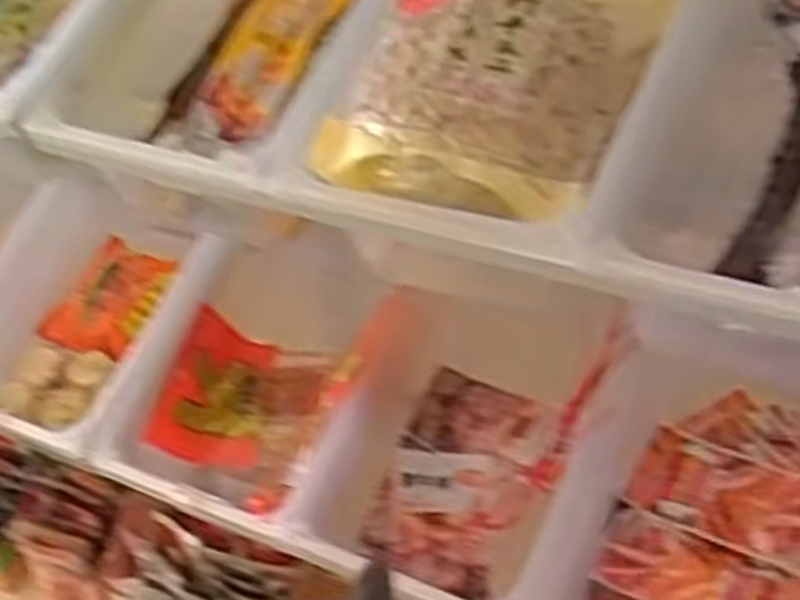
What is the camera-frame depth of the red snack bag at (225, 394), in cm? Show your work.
Edges: (317, 355), (243, 503)
Actual size parallel to the image plane ~ 15.6 cm
Apparent size = sqrt((317 - 243)**2 + (503 - 355)**2) = 165 px
Focal length ~ 1110 px
Depth = focal length * actual size / apparent size = 1110 * 15.6 / 165 = 104.9 cm
